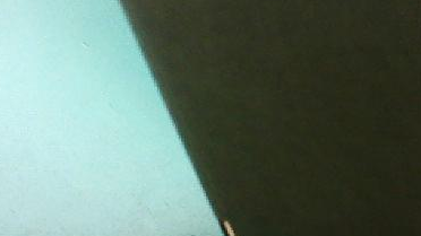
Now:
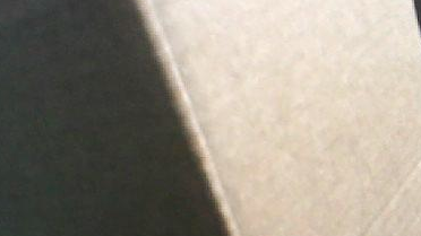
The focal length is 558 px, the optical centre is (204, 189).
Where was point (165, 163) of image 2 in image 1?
moved
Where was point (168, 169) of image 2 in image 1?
moved
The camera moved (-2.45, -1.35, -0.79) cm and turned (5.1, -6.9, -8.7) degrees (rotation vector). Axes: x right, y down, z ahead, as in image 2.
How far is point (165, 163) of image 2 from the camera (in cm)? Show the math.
Match in image 1: it moved, so can't triangulate
Depth by eye ≈ 9.9 cm
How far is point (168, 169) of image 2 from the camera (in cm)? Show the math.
Match in image 1: it moved, so can't triangulate
Depth by eye ≈ 10.0 cm
